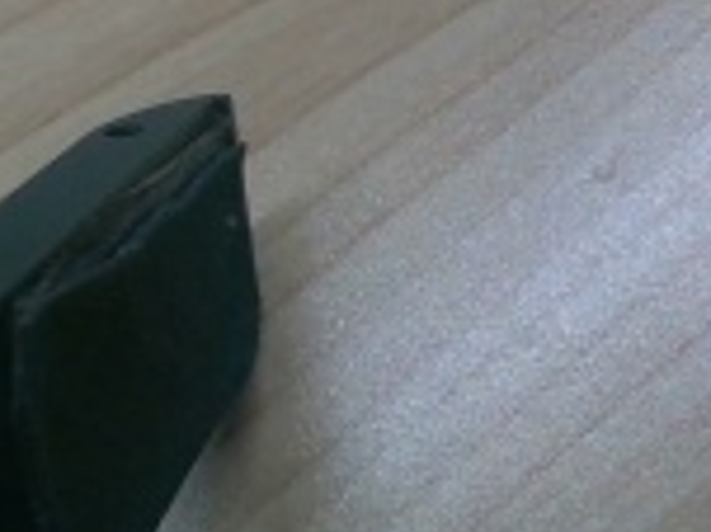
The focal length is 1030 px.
In this image, the depth of the spot at (209, 411) is roughly 9 centimeters.
The camera is separated from the spot at (200, 16) by 12 centimeters.
The distance between the lens and the spot at (567, 40) is 11 centimeters.
Given the spot at (256, 30) and the spot at (82, 440), the farther one from the lens is the spot at (256, 30).
From the lens, the spot at (16, 176) is about 12 centimeters away.
The 3D distance between the spot at (256, 30) and the spot at (16, 176) comes to 3 centimeters.
